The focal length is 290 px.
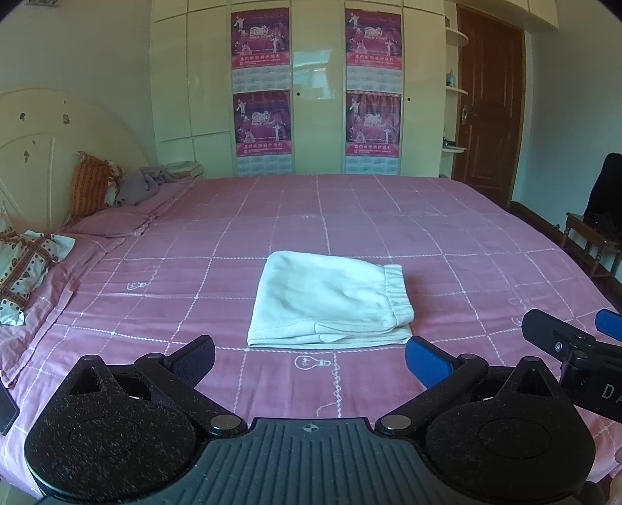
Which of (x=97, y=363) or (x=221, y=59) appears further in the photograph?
(x=221, y=59)

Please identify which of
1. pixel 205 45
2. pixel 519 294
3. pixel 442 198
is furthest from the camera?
pixel 205 45

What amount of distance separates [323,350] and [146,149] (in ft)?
6.32

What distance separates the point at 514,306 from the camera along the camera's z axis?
1.798ft

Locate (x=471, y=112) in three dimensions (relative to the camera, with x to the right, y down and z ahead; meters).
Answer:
(1.514, -1.484, 2.152)

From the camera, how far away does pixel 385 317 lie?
48.7cm

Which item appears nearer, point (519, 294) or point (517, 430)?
point (517, 430)

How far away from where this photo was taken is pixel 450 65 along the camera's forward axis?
187.0 cm

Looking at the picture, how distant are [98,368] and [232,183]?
4.790 ft

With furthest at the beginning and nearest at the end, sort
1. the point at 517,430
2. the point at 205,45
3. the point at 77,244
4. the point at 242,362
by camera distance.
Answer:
the point at 205,45
the point at 77,244
the point at 242,362
the point at 517,430

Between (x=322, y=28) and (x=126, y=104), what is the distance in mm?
1348

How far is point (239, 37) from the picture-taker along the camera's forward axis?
1.44 meters

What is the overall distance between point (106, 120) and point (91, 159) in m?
0.35

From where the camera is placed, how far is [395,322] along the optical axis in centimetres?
47.5

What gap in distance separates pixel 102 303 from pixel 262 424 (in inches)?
29.15

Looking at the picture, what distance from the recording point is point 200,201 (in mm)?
1199

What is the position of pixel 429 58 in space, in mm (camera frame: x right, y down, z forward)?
(841, -1501, 1530)

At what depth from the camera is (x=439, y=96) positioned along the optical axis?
1689 mm

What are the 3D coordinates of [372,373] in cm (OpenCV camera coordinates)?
(9.7, 16.4, 43.6)

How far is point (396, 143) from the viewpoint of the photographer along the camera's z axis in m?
1.89

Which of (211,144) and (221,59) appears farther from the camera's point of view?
(211,144)

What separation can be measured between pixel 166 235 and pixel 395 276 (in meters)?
0.72

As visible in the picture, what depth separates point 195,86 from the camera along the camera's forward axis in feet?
5.26
